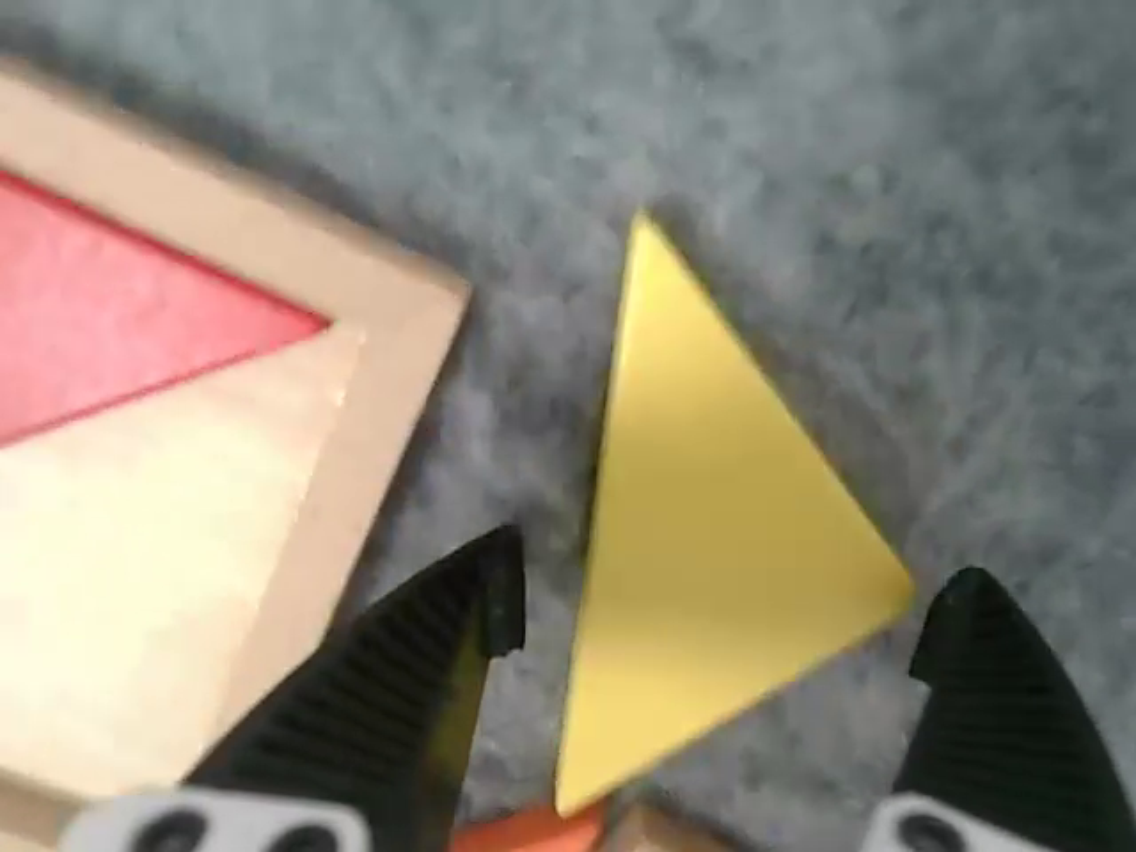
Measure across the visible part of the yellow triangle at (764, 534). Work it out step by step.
True size ≈ 4.2 cm
Edge pixels: (591, 512), (895, 552)
Size in the image = √((895 − 591)² + (552 − 512)²) = 307 px
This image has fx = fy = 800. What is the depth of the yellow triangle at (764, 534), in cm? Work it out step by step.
Depth = focal length × true size / size in the image = 800 × 4.2 / 307 = 10.9 cm
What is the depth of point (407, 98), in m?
0.097
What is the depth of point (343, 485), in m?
0.105
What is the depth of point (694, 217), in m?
0.103
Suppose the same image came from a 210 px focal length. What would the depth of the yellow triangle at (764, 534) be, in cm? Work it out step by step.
Depth = focal length × true size / size in the image = 210 × 4.2 / 307 = 2.9 cm
